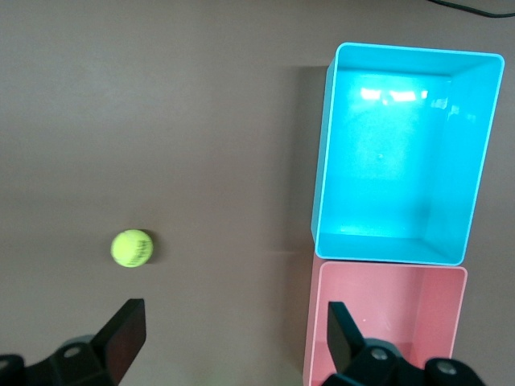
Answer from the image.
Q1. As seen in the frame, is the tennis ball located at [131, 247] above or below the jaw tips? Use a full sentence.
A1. In the frame, the tennis ball located at [131, 247] is above the jaw tips.

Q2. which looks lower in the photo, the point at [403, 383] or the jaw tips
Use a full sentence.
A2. The point at [403, 383] is lower in the photo.

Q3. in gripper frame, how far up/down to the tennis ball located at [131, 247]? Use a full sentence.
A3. For the arm to point straight at the tennis ball located at [131, 247], its up/down shift in gripper coordinates is 7.5 cm down.

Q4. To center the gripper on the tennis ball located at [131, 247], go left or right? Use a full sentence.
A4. To bring the tool in line with the tennis ball located at [131, 247], nudge it left.

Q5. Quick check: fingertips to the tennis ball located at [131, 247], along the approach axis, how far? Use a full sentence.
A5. The gripper's remaining advance to be level with the tennis ball located at [131, 247] is 36.9 cm.

